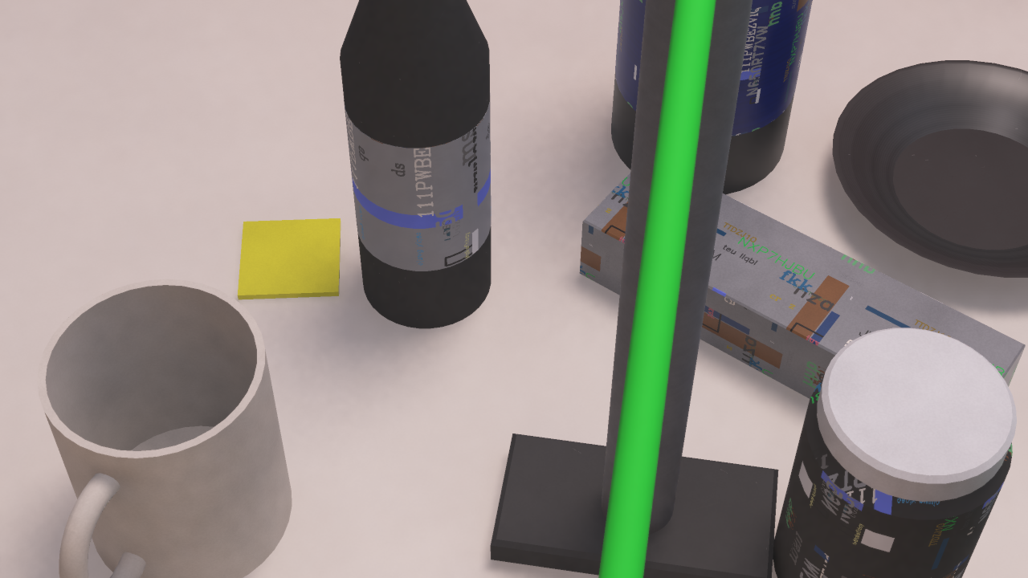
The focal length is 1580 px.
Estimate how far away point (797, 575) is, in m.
0.606
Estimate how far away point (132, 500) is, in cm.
57.5
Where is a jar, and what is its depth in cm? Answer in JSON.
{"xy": [896, 461], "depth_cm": 53.2}
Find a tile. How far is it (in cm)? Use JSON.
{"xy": [290, 258], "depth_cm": 73.9}
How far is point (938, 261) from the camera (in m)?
0.717
